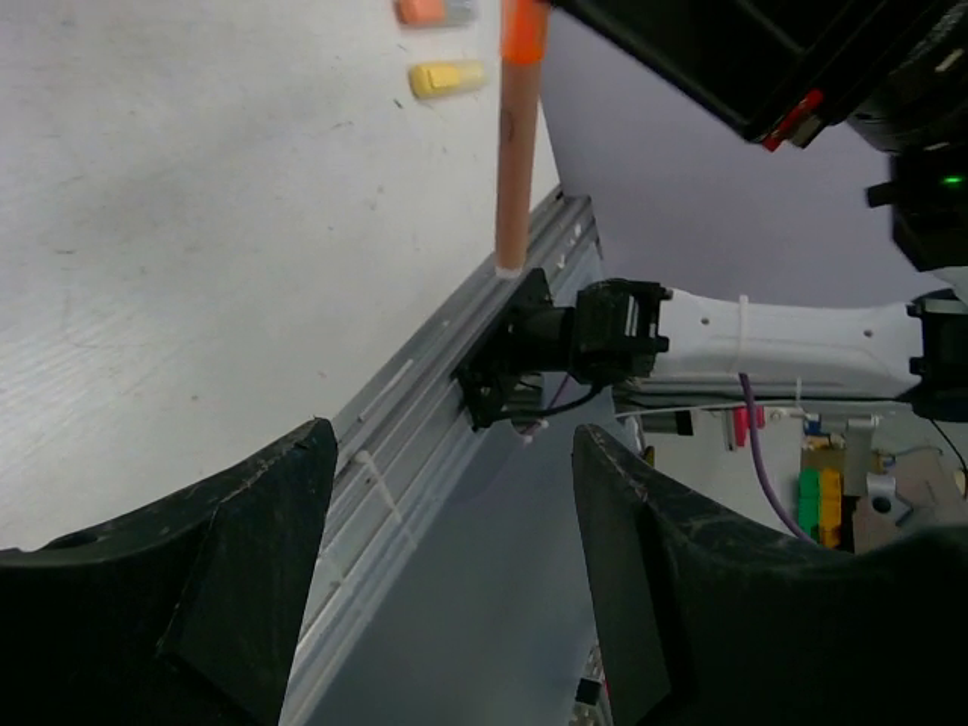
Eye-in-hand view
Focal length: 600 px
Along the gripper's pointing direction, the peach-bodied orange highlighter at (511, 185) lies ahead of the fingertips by 77 millimetres.
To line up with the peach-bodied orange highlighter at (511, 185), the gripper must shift right.
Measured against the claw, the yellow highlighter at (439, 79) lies left.
